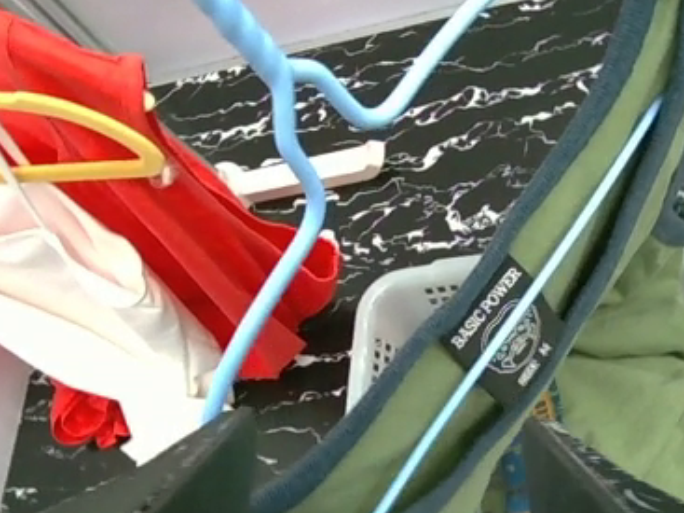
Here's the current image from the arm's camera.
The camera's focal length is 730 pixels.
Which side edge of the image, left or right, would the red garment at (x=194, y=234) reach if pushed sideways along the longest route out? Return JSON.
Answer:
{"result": "right"}
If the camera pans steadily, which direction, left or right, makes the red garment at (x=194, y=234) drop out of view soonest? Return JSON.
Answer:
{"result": "right"}
